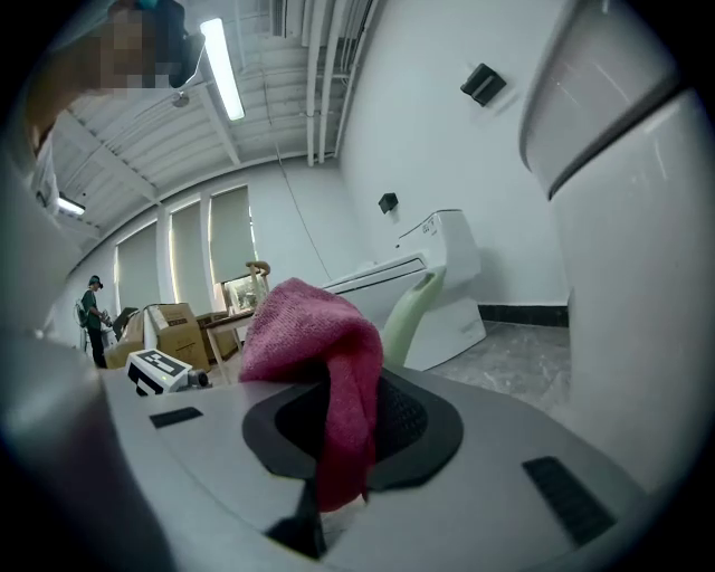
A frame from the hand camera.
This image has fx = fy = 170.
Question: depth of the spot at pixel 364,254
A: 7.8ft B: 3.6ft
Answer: A

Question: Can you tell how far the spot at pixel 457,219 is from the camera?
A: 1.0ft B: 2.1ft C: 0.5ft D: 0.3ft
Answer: B

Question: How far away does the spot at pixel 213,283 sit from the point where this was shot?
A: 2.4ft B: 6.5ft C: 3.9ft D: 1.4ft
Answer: B

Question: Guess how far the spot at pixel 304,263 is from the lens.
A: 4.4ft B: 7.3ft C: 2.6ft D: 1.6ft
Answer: B

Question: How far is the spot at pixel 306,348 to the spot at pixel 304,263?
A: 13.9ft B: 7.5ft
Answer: B

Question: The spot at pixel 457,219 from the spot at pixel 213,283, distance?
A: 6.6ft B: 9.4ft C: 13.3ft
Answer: B

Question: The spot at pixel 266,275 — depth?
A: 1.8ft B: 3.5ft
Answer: B

